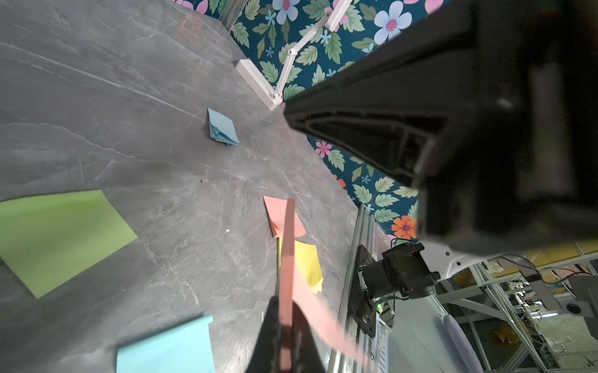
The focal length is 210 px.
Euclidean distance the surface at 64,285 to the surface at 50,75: 0.218 m
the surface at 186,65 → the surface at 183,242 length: 0.349 m
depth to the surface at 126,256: 0.197 m
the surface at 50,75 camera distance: 0.229 m
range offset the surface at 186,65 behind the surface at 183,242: 0.176 m
